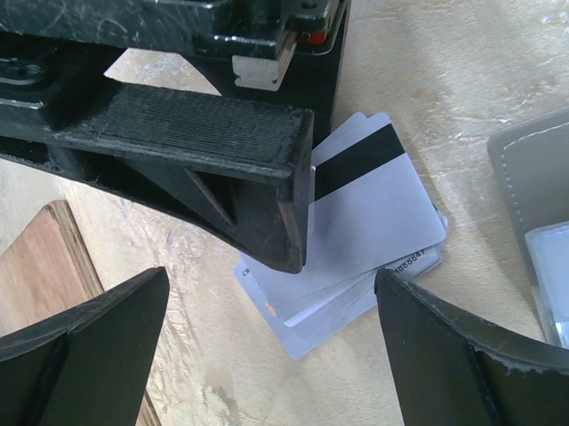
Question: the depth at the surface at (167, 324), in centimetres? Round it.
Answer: The camera is 24 cm from the surface at (167, 324).

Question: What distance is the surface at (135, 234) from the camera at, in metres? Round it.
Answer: Maybe 0.25 m.

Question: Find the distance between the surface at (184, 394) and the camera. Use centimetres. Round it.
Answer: Looks like 24 cm.

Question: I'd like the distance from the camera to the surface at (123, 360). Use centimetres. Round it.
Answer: Somewhere near 11 cm.

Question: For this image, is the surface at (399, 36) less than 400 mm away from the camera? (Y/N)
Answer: Y

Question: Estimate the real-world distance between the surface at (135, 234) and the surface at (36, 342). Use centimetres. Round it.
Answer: Approximately 18 cm.

